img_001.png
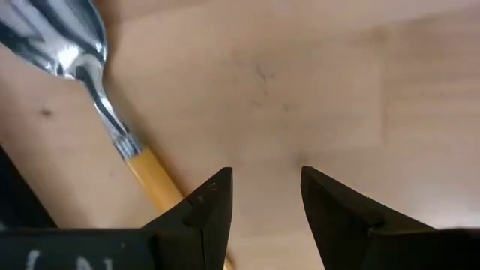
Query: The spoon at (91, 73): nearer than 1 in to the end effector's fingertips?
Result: no
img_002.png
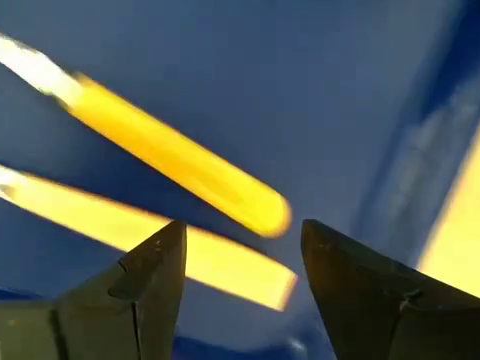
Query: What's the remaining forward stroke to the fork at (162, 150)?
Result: 1.0 in
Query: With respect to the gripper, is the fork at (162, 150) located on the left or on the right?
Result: left
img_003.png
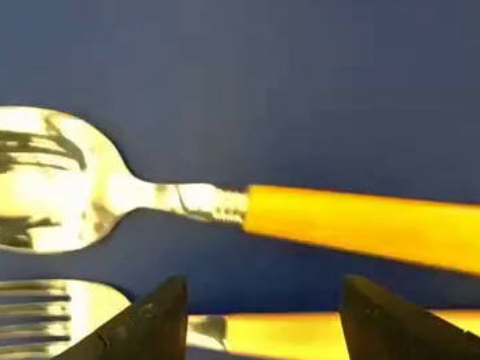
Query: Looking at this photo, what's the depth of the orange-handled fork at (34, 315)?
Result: 5.6 in
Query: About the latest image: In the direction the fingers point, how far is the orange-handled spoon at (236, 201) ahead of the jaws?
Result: 1.1 in
